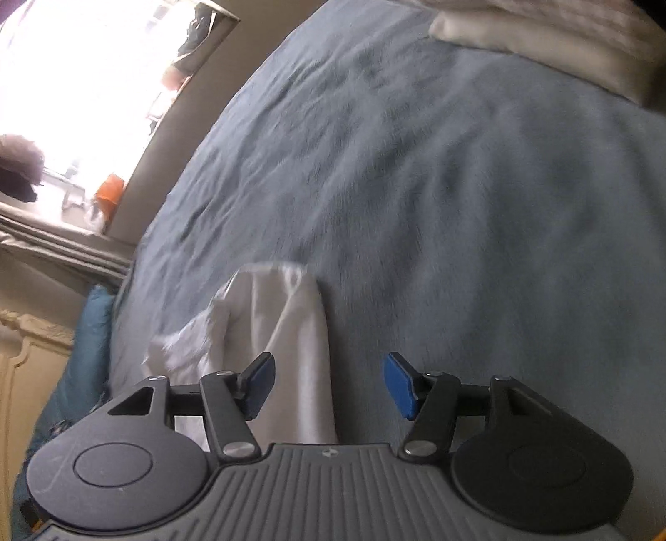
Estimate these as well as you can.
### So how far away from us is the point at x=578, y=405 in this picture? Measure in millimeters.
Around 89 millimeters.

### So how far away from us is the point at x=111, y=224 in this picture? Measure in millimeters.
Around 1467 millimeters.

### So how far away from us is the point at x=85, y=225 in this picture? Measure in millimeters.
Around 1444 millimeters.

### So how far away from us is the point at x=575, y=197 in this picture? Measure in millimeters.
Around 111 millimeters.

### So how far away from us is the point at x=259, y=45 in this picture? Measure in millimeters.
Around 1056 millimeters.

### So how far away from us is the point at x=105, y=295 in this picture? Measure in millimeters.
Around 1092 millimeters.

